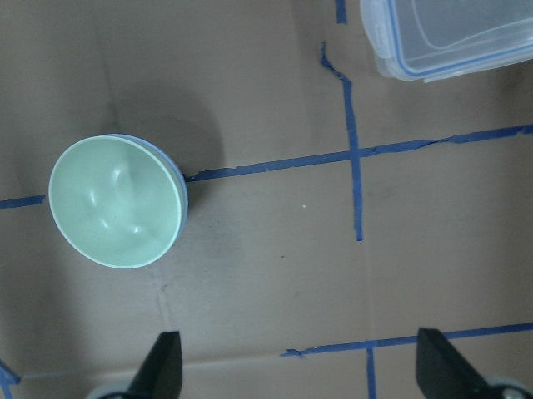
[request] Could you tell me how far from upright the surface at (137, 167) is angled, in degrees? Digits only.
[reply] 69
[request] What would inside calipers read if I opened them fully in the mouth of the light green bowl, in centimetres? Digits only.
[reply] 13
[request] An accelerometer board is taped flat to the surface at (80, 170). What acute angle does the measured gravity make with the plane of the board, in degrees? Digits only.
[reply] 26
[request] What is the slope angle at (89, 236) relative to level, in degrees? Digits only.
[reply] 66
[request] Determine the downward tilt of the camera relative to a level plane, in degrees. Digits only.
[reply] 76
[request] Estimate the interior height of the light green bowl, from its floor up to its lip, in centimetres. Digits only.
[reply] 6
